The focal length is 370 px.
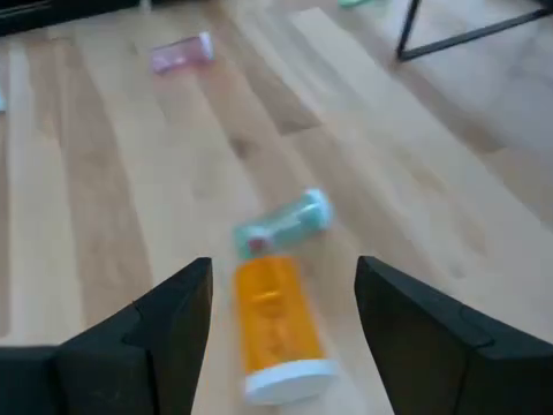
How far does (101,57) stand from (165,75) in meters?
0.084

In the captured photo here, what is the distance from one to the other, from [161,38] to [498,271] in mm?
392

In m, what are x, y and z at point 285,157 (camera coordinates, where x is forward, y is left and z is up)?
(0.303, -0.006, 0.041)

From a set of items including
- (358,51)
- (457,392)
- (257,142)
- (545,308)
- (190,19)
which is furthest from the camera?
(190,19)

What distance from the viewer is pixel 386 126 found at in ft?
1.070

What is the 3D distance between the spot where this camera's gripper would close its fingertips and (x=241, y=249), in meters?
0.141

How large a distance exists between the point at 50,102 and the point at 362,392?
0.363m

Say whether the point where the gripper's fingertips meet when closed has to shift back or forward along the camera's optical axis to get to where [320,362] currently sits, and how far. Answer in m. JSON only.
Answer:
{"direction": "forward", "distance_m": 0.063}

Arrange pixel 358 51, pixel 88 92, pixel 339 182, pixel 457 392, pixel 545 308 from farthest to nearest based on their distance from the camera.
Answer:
pixel 358 51 > pixel 88 92 > pixel 339 182 > pixel 545 308 > pixel 457 392

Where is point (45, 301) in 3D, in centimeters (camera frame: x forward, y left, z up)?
(22.7, 14.8, -6.0)

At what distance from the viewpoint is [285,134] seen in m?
0.320

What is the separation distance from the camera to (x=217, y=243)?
0.835 feet

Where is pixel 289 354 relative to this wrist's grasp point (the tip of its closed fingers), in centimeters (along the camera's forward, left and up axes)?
(6.0, -0.3, -4.8)

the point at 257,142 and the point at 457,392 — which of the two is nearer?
the point at 457,392

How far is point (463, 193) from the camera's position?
284mm

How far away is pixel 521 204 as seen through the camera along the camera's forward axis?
27.9 cm

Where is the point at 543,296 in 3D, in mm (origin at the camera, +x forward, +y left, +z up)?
(237, -163, -55)

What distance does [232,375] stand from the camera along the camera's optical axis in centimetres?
20.5

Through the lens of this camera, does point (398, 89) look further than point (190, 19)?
No

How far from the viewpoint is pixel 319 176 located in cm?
29.1

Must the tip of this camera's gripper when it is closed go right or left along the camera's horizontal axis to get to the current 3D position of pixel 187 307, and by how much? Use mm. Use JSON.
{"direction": "left", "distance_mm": 21}

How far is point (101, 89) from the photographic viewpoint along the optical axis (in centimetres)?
35.5

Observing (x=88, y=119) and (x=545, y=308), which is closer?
(x=545, y=308)

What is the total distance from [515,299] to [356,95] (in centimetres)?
21.1

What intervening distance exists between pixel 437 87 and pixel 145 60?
0.293 metres

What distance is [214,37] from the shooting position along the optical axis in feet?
1.349
